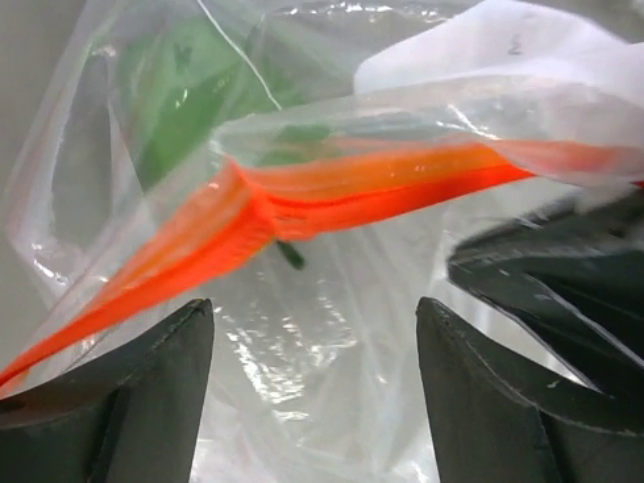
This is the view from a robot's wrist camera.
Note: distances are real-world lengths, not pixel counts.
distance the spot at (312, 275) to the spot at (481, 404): 17.3 cm
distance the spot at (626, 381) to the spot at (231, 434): 19.4 cm
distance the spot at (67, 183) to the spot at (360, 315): 15.5 cm
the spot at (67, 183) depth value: 21.5 cm
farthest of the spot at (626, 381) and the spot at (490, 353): the spot at (626, 381)
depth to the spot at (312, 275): 26.1 cm
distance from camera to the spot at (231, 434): 26.5 cm
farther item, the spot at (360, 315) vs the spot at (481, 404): the spot at (360, 315)
